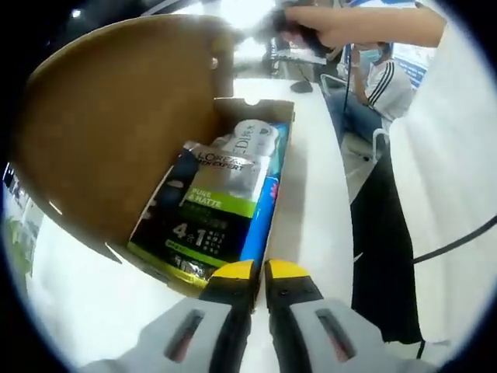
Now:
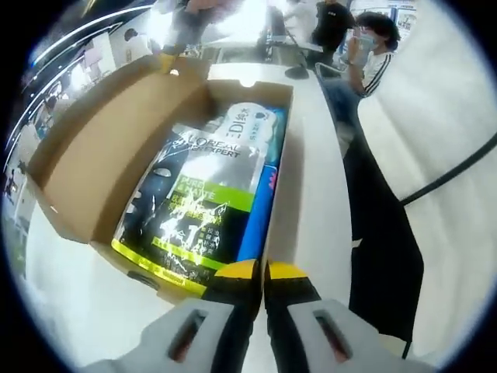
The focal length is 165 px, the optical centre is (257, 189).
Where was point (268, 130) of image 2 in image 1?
[271, 145]
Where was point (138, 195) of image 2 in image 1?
[153, 203]
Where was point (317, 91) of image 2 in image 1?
[321, 104]
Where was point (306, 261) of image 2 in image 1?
[308, 266]
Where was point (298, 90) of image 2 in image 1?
[302, 104]
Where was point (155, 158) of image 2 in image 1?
[168, 171]
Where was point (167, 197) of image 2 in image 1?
[179, 205]
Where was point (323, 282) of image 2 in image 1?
[324, 286]
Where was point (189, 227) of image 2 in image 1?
[198, 231]
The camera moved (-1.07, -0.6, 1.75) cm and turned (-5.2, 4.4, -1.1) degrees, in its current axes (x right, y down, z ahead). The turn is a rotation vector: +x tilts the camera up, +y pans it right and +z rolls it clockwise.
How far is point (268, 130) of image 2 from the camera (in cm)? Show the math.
Same point in image 1: (271, 145)
Lens distortion: small
Without the rotation = (271, 145) rotated by (5.2, -4.4, 1.1) degrees = (260, 129)
Disparity in x = 260 - 268 = -8 px, too small to triangulate
Depth by eye ≈ 19.8 cm
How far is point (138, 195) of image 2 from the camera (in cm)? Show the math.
Same point in image 1: (153, 203)
Lens distortion: too large to triangulate
Depth by eye ≈ 13.5 cm
